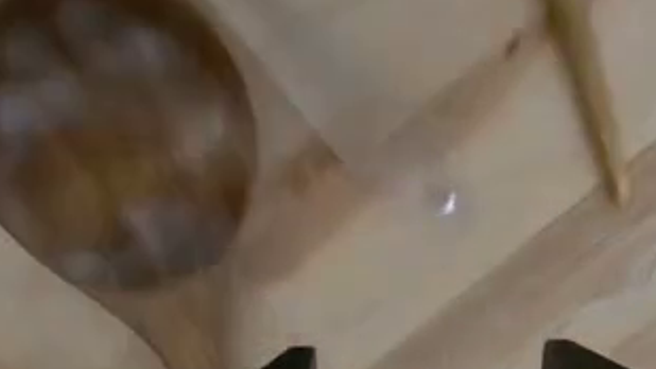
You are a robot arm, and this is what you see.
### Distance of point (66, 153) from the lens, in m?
0.153 m

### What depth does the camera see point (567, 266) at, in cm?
17.8 cm

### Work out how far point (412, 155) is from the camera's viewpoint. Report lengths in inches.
6.4 in

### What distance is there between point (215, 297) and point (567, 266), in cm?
9.2 cm

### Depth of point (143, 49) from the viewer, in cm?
14.9 cm

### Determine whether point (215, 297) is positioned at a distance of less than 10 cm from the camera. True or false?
false

